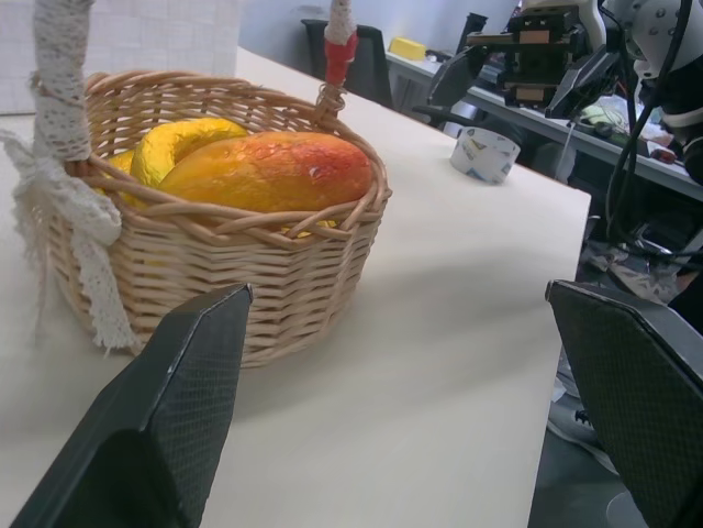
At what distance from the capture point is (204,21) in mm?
479

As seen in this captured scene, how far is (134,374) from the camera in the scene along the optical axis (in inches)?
2.46

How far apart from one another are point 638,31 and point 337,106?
0.230 meters

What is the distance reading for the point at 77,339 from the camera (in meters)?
0.225

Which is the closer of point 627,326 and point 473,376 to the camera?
point 627,326

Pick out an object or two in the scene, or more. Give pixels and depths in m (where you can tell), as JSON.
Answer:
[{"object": "mango", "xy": [270, 172], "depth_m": 0.209}, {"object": "grey tape ring", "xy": [483, 153]}]

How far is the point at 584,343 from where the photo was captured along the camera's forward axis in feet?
0.282

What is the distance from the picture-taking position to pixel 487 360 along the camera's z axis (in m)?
0.297

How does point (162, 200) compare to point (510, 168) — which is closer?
point (162, 200)

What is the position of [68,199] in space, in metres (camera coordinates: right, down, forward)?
(-0.113, -0.026, 0.171)

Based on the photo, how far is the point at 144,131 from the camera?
291 mm

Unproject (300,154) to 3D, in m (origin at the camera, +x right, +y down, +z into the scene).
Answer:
(-0.026, -0.056, 0.218)

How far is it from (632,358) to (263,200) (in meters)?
0.168

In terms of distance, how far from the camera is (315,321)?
0.751 feet

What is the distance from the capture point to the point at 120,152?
0.909 ft

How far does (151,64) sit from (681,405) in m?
0.539

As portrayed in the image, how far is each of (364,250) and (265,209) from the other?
2.25 inches

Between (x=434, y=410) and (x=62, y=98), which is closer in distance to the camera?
(x=62, y=98)
